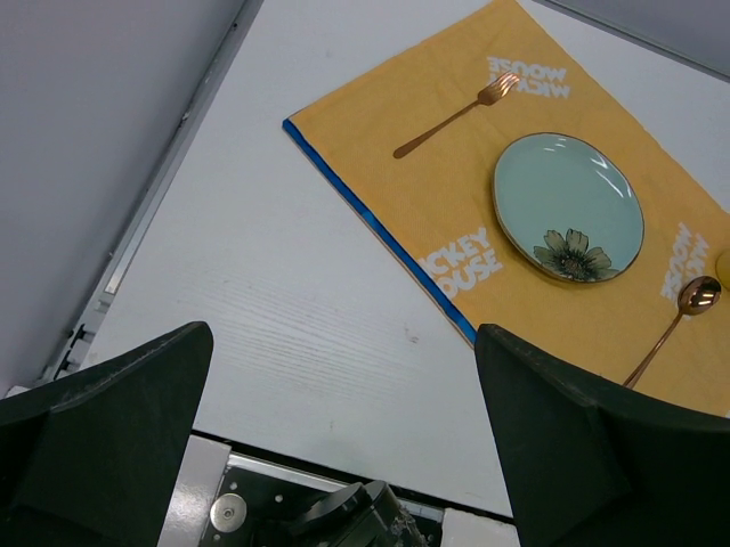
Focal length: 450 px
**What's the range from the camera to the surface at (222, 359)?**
41.0 cm

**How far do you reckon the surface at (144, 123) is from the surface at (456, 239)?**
34.4 cm

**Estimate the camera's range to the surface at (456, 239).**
49.5 cm

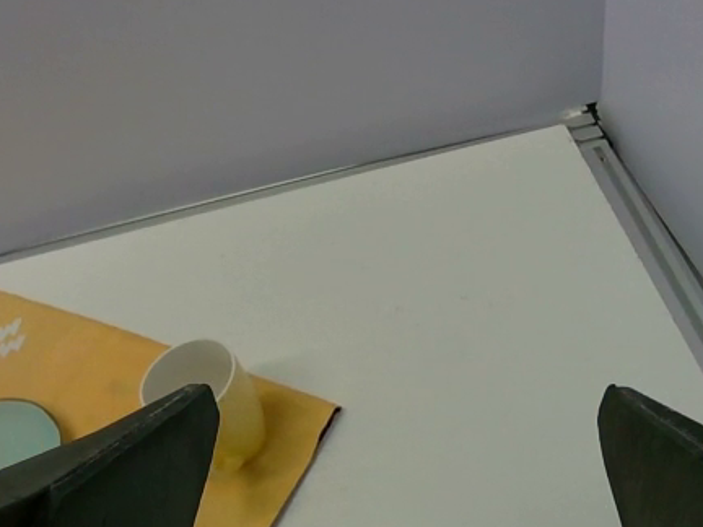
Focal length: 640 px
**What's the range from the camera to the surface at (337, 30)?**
71.8 cm

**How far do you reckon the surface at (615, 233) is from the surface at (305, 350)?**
33.5 cm

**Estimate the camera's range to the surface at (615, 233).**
63.5 cm

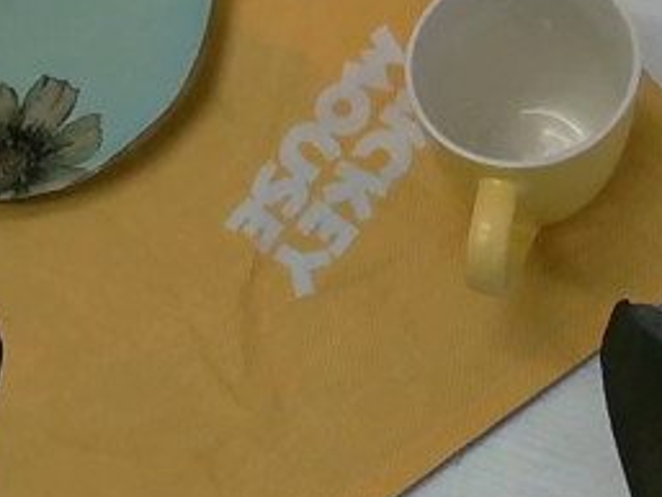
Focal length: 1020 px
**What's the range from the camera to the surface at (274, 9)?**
48.8 cm

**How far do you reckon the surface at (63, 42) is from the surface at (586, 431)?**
31.0 cm

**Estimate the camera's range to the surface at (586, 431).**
40.7 cm

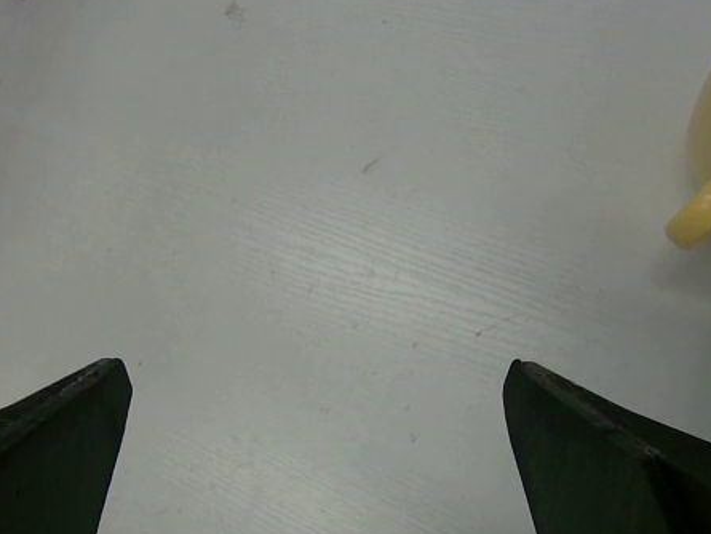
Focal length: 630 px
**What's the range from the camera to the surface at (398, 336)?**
35.8 cm

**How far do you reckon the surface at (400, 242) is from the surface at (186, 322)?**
14.3 cm

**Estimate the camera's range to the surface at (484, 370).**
34.4 cm

